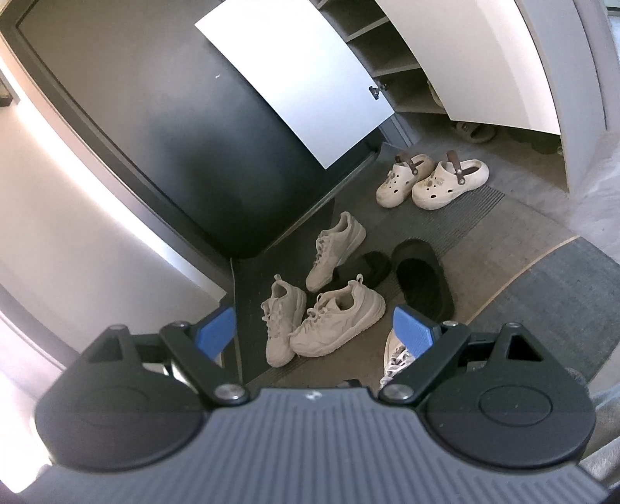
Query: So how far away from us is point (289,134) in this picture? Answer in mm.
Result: I'd say 1216 millimetres.
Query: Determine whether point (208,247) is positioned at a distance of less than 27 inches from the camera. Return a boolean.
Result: False
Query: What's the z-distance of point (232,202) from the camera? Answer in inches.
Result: Maybe 50.2 inches.
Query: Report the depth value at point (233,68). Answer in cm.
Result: 103.9 centimetres, roughly.
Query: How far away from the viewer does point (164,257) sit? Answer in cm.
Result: Looks like 107.2 centimetres.
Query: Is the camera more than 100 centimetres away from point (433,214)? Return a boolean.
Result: False
